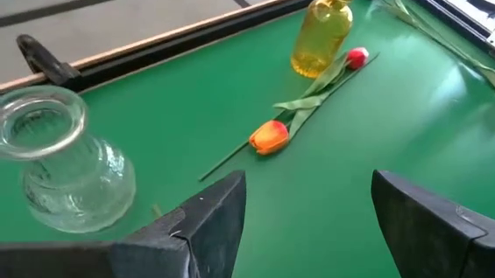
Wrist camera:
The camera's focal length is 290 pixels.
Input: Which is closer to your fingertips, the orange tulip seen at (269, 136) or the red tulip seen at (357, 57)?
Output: the orange tulip
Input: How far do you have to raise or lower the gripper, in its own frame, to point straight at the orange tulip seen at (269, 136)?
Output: 5.8 cm down
